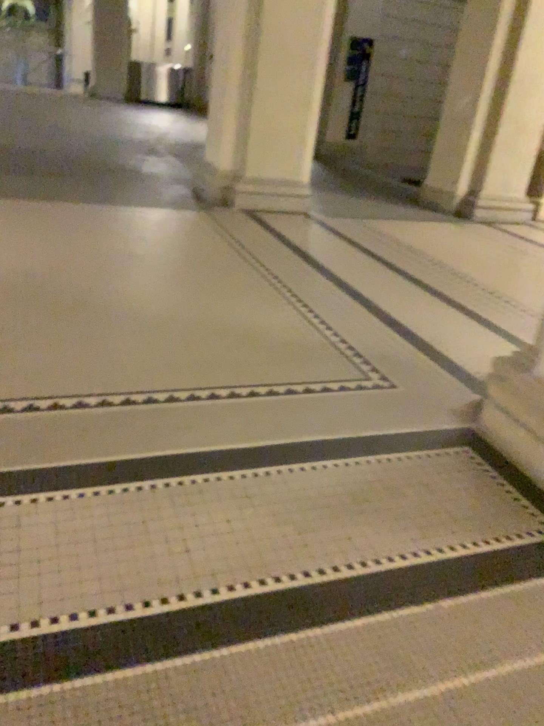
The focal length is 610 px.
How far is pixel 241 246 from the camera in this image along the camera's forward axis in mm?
4324

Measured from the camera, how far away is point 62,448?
1.87m

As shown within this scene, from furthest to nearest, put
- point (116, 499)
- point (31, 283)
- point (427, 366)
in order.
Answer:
1. point (31, 283)
2. point (427, 366)
3. point (116, 499)

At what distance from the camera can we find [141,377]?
2.35 m

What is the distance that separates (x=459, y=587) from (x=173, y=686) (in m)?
0.76

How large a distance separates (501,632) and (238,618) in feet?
2.04

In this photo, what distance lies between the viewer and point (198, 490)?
1774 mm

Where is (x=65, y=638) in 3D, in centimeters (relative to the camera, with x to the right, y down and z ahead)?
(-43, 59, 127)

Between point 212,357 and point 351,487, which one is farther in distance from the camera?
point 212,357

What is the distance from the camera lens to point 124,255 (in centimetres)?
377

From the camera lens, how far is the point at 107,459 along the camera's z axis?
6.05 feet

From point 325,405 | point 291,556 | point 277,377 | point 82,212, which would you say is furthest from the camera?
point 82,212

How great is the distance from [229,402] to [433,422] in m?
0.77

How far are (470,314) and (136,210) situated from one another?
277 cm

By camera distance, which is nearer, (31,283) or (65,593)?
(65,593)

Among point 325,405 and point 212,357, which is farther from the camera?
point 212,357

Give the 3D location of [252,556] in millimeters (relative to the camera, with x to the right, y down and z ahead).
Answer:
(-48, 513, 1554)

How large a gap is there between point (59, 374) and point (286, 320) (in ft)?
4.05

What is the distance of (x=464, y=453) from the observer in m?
2.15

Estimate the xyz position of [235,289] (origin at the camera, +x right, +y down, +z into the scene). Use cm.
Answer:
(-20, -37, 347)

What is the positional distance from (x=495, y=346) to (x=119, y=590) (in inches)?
94.6

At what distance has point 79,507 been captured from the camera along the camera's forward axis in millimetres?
1631

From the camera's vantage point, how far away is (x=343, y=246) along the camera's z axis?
4680 mm
